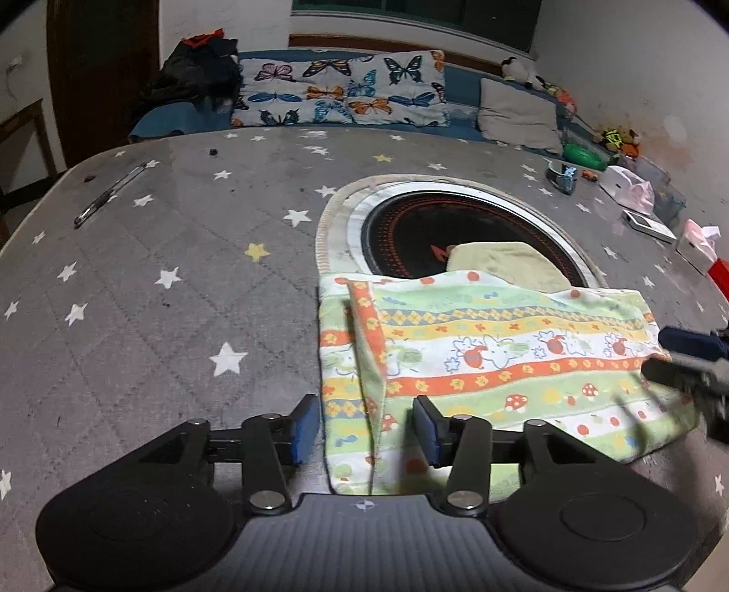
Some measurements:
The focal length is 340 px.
The point at (391, 295) is how far from the camera? Answer in a sentence. Answer: It's about 21.5 cm away.
The point at (514, 314) is how far from the camera? Answer in a sentence. Answer: It's about 22.2 cm away.
The point at (485, 393) is how far from the camera? Answer in a sentence. Answer: It's about 17.8 cm away.
The point at (249, 94) is how far from the camera? Answer in a sentence. Answer: It's about 135.9 cm away.
The point at (382, 63) is how far from the camera? Answer in a sentence. Answer: It's about 144.2 cm away.
The point at (351, 120) is how far from the camera? Answer in a sentence. Answer: It's about 149.6 cm away.
